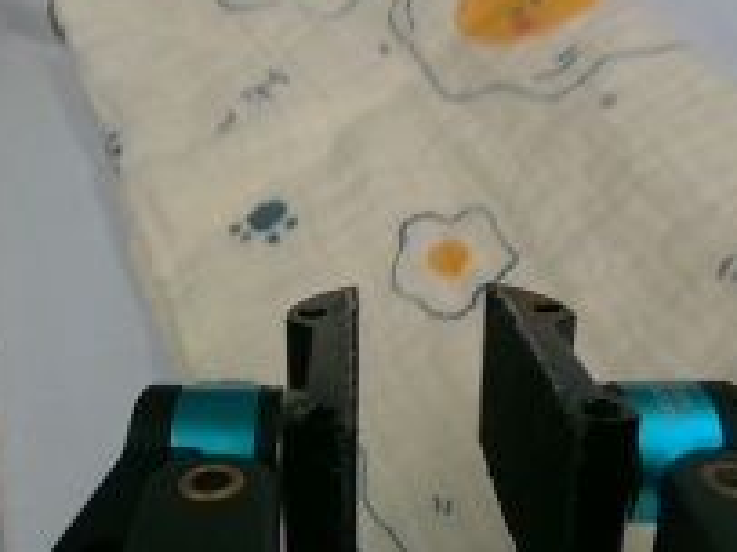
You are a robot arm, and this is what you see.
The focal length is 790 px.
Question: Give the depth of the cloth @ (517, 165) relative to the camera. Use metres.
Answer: approximately 0.188 metres

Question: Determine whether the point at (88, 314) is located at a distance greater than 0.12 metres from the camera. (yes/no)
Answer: yes

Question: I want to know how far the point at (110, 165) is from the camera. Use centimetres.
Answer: approximately 23.0 centimetres

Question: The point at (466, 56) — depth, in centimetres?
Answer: approximately 20.7 centimetres

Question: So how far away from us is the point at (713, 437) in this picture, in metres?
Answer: approximately 0.079 metres

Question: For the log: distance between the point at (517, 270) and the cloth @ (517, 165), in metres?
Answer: approximately 0.029 metres

